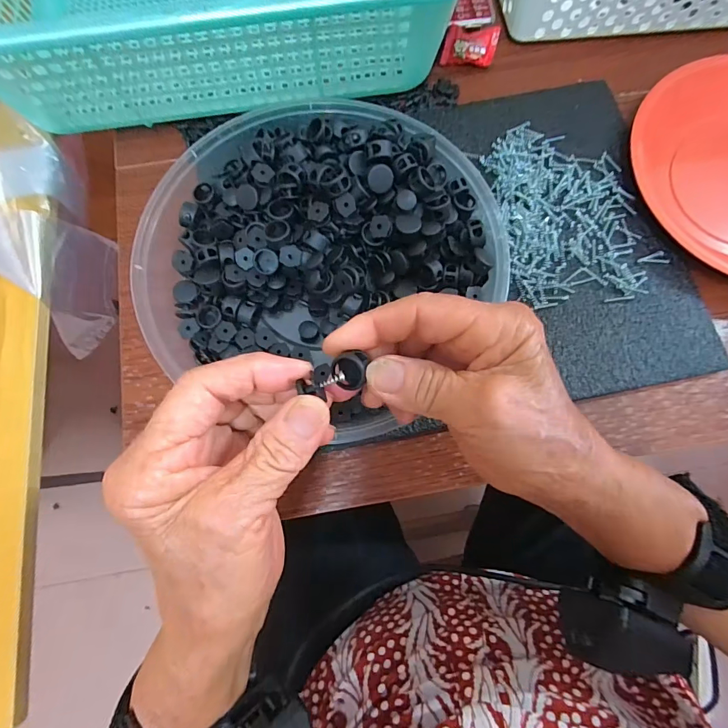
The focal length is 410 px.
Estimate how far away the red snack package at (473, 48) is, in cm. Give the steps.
Endpoints: (443, 45), (497, 45)
Actual span: about 4.6 cm
Span in the image = 497 - 443 = 54 px
Distance = focal length * actual span / span in the image = 410 * 4.6 / 54 = 34.9 cm
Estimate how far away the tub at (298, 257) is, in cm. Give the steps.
Endpoints: (132, 242), (508, 242)
Actual span: about 25.0 cm
Span in the image = 508 - 132 = 376 px
Distance = focal length * actual span / span in the image = 410 * 25.0 / 376 = 27.3 cm
